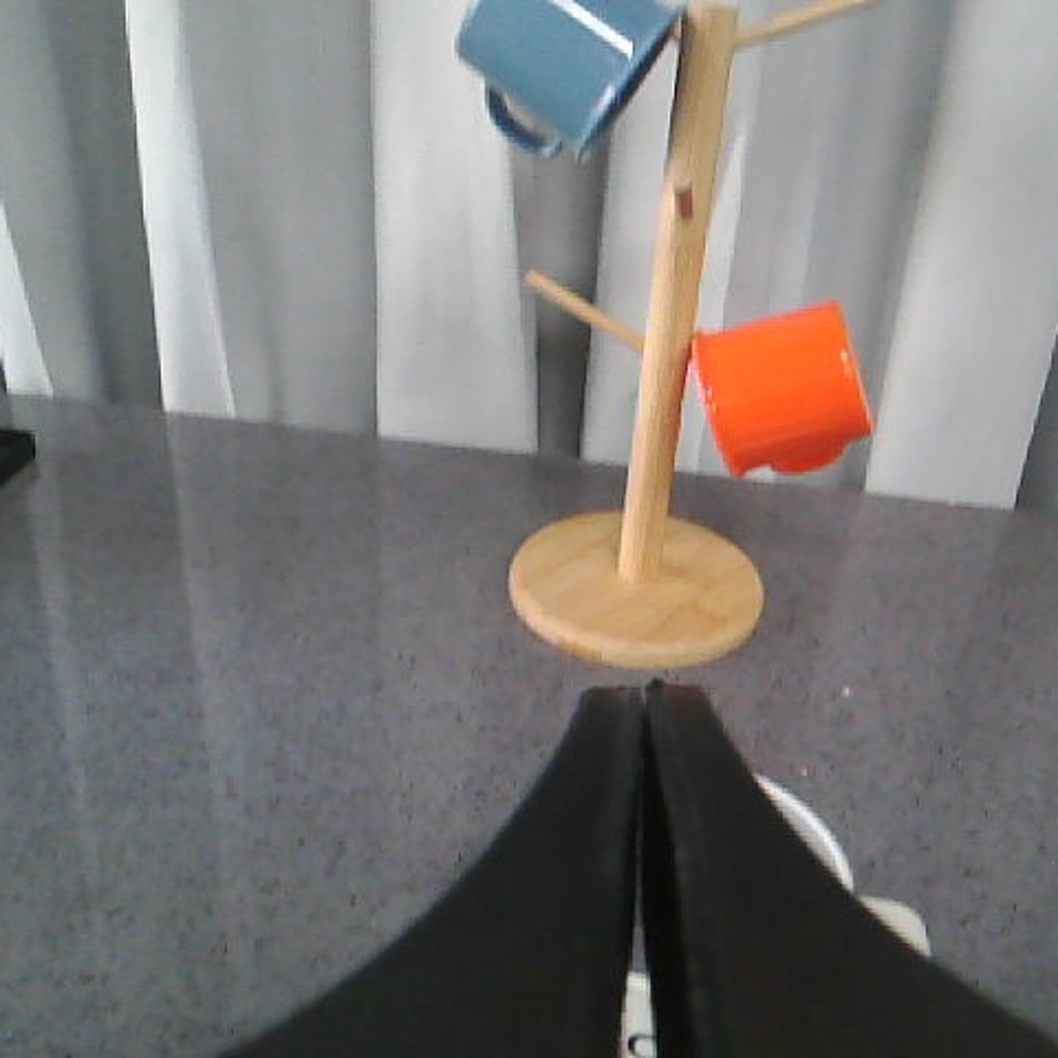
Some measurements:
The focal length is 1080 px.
<question>Scanning the image column by column from right to left, which do you reach first, the orange mug or the cup? Answer in JSON.</question>
<answer>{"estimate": "the orange mug"}</answer>
<question>Mirror the photo across its vertical centre line. From the orange mug, which way is the cup now, left or right? Answer in JSON.</question>
<answer>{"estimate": "right"}</answer>
<question>If objects were handed over in order from the top of the image to the bottom, which of the cup or the orange mug would be handed over first? Answer in JSON.</question>
<answer>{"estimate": "the cup"}</answer>
<question>If the items were listed from top to bottom as they appear in the image, would the wooden mug tree come after the cup? Answer in JSON.</question>
<answer>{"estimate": "yes"}</answer>
